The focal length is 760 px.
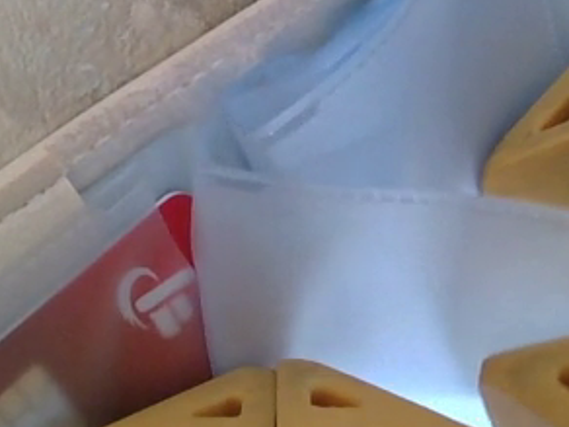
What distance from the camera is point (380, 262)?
0.101 metres

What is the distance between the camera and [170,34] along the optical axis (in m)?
0.079

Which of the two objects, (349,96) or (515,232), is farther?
(515,232)

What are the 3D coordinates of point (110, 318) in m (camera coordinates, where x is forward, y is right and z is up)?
(0.085, -0.019, -0.011)

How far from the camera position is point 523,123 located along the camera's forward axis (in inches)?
4.33

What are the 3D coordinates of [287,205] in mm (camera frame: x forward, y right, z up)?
(91, 0, 1)

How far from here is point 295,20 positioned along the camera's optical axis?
0.089 m

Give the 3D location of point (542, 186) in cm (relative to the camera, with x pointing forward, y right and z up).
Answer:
(10.7, 3.6, 0.4)

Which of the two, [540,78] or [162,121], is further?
[540,78]

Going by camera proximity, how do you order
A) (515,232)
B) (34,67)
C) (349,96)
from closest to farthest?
(34,67), (349,96), (515,232)

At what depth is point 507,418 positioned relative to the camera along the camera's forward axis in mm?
87

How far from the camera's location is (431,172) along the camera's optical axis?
105 mm

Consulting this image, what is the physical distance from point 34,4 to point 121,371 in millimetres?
42

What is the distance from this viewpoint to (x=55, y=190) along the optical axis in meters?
0.077

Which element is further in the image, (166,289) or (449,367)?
(449,367)

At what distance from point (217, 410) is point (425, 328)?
37 millimetres

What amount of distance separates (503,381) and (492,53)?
0.047 meters

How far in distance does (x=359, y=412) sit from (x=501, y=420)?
0.060ft

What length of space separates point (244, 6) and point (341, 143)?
0.021 m

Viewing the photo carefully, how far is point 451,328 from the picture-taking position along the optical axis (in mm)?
113

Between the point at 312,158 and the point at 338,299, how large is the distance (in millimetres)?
19

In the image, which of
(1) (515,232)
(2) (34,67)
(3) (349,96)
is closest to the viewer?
(2) (34,67)

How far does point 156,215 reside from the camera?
0.085m
